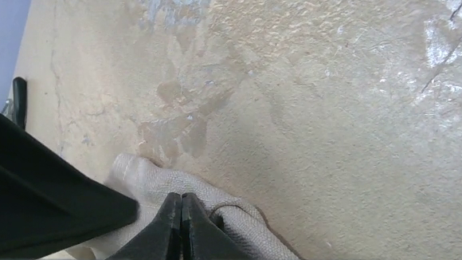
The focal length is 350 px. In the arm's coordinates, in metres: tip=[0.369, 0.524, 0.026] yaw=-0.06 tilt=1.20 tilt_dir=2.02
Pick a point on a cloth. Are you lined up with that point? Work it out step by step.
Cloth: at (142, 181)
Going straight down, the gripper lands at: (201, 198)
Error right in the picture ≈ -0.035 m
Error up in the picture ≈ 0.007 m
Picture right, in the arm's axes = (cos(yaw), sin(yaw)) = (cos(-0.06), sin(-0.06)) = (0.998, -0.060)
Picture up, in the arm's axes = (-sin(yaw), cos(yaw)) = (0.060, 0.998)
Move = error right × picture right + error up × picture up = -0.035 × (0.998, -0.060) + 0.007 × (0.060, 0.998) = (-0.035, 0.009) m
Target = tip + move = (0.369, 0.524) + (-0.035, 0.009) = (0.334, 0.533) m
Distance to move = √((-0.035)² + 0.009²) = 0.036 m
Lined up (within 0.02 m)? 0.036 ≥ 0.02, so no
